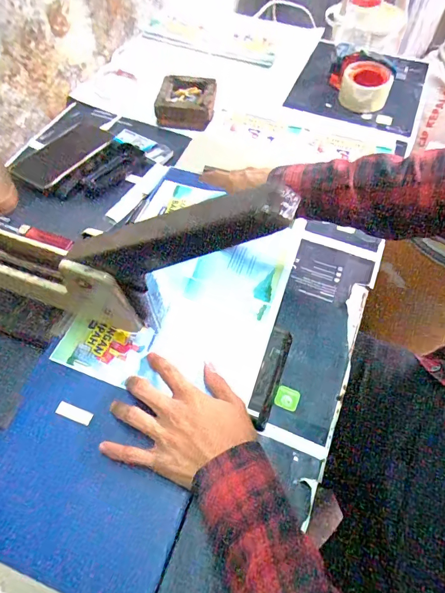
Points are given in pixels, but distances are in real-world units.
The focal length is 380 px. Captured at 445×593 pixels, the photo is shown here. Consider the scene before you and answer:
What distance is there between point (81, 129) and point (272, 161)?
0.346 meters

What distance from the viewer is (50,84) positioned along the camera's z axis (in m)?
0.684

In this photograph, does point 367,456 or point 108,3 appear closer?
point 367,456

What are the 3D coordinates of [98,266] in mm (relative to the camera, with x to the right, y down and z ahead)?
(-107, -26, 329)

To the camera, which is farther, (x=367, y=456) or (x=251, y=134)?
(x=251, y=134)

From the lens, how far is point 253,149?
2.180ft

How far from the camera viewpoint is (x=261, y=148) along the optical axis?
659mm

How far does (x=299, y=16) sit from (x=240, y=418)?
1059mm

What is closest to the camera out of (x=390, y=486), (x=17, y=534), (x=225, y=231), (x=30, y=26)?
(x=225, y=231)

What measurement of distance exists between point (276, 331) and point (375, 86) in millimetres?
525

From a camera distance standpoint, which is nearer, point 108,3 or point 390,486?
point 390,486

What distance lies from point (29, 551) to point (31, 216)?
44.0cm

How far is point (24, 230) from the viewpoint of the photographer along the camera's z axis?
54.9cm

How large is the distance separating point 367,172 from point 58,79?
612 millimetres

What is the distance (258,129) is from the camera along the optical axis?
648 millimetres

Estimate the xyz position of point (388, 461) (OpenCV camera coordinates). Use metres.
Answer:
(0.191, 0.190, 0.437)

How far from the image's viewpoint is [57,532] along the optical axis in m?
0.346

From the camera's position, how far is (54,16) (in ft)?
2.085

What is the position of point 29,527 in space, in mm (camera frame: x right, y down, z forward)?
(-177, 211, 348)

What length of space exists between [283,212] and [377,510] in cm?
36.4

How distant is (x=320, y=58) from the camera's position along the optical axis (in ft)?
2.408

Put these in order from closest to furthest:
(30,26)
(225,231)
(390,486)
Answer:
(225,231) < (390,486) < (30,26)

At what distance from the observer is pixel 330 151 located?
0.621 m
